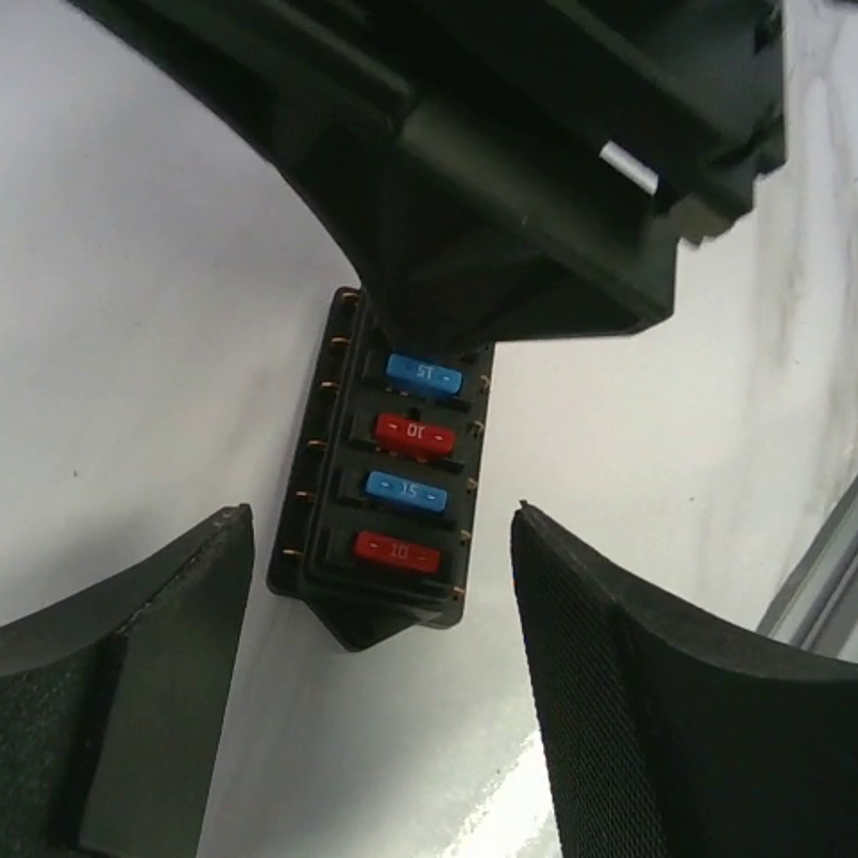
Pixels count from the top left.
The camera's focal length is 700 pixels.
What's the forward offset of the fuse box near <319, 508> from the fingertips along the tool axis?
12mm
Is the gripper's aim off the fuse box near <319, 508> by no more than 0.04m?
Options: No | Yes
Yes
